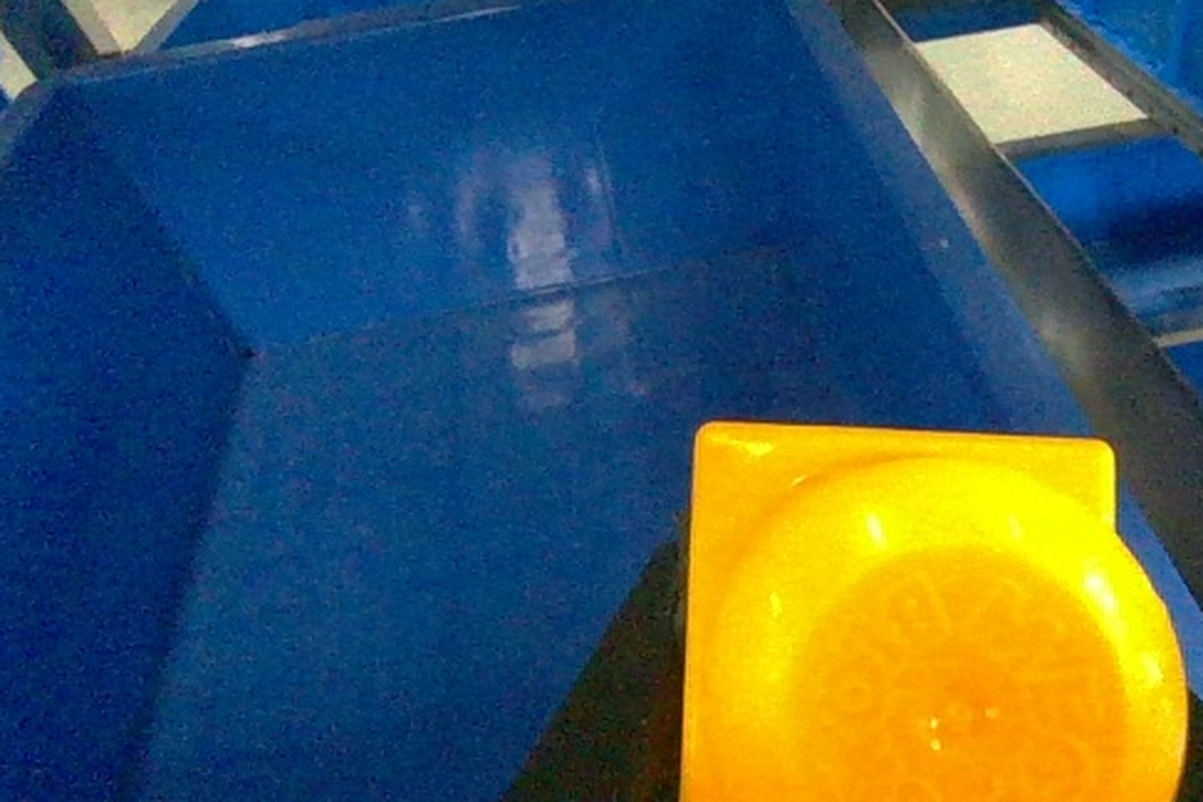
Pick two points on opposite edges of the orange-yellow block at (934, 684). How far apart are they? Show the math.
Actual size ≈ 3.4 cm
Opposite edges: (686, 675), (1185, 695)
Size in pixels = √((1185 - 686)² + (695 - 675)²) = 499 px
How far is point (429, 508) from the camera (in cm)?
46.2
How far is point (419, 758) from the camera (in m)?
0.377
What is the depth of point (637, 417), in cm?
48.9
